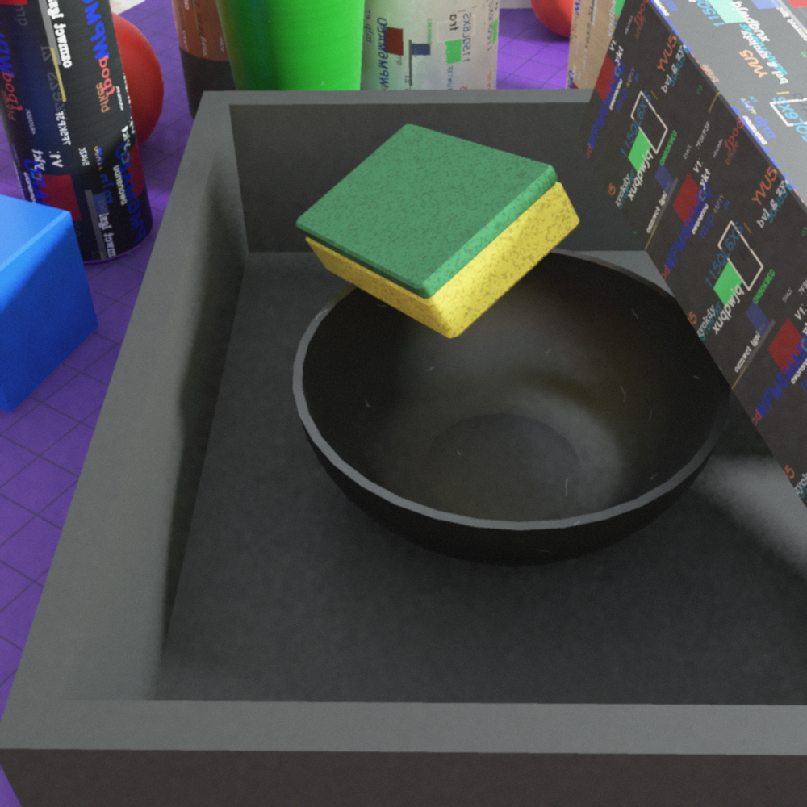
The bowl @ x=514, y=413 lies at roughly 411 mm from the camera.
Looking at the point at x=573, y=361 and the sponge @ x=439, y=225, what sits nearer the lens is the sponge @ x=439, y=225.
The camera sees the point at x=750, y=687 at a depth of 328 mm.
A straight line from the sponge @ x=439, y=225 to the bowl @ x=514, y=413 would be 91 mm long.
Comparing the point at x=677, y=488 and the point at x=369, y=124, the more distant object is the point at x=369, y=124.
